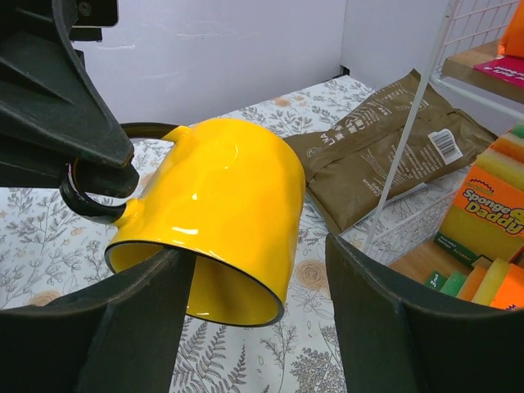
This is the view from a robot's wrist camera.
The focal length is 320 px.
The estimated depth of the mug at (x=223, y=198) from the camera is 5 inches.
